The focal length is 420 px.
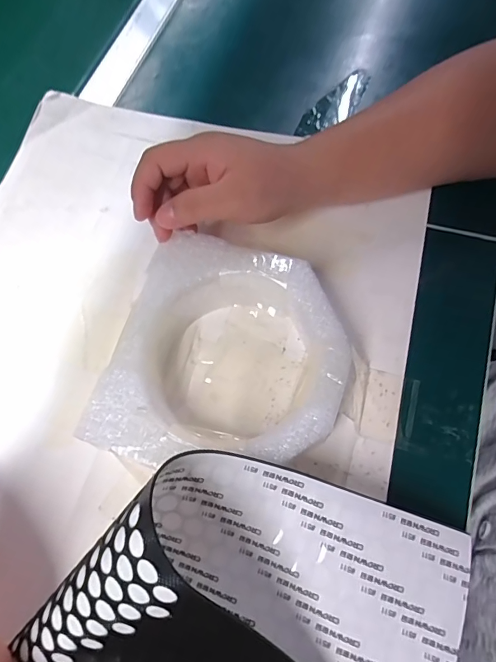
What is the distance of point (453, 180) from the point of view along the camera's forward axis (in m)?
0.313

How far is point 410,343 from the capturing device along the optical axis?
0.916 feet

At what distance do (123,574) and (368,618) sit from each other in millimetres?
122

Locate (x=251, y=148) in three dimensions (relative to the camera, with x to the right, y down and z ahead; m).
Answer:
(0.002, -0.116, 0.267)

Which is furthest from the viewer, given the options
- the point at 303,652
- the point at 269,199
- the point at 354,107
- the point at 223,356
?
the point at 354,107

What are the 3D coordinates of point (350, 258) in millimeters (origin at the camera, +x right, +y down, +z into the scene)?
(74, -53, 307)

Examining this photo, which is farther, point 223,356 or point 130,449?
point 223,356

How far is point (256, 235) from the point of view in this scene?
317mm

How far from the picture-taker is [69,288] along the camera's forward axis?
315 mm

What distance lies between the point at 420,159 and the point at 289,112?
13.1 cm

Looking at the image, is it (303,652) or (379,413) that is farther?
(379,413)

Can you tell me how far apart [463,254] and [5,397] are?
1.114ft

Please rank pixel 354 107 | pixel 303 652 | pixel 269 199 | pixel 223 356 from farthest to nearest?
1. pixel 354 107
2. pixel 223 356
3. pixel 269 199
4. pixel 303 652

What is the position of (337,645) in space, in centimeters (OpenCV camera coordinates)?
(4.4, 15.4, 20.7)

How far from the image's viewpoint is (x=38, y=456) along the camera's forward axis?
27.1 centimetres

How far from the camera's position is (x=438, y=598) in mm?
210

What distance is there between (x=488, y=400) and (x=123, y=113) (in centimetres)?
39.7

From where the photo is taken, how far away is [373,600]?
0.685 ft

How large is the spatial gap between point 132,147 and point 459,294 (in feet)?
0.951

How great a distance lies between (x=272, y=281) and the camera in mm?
265

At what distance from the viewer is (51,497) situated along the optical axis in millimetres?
259

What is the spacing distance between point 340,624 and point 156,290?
209 millimetres

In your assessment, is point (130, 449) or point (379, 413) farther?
point (379, 413)
